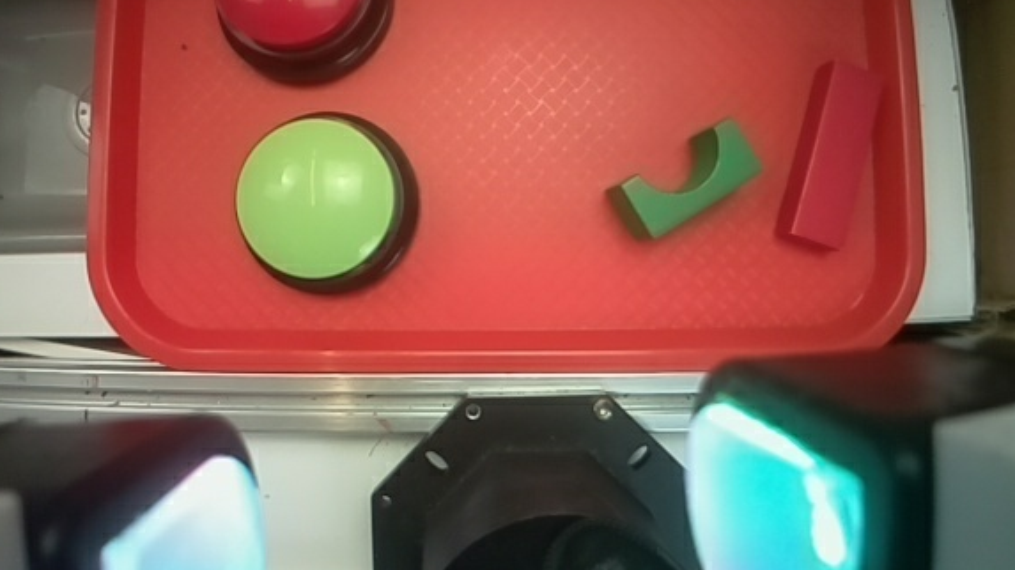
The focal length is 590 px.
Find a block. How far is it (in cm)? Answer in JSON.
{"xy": [835, 142], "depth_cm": 27.8}
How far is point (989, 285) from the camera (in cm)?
29.3
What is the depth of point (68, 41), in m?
0.284
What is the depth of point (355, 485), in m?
0.279
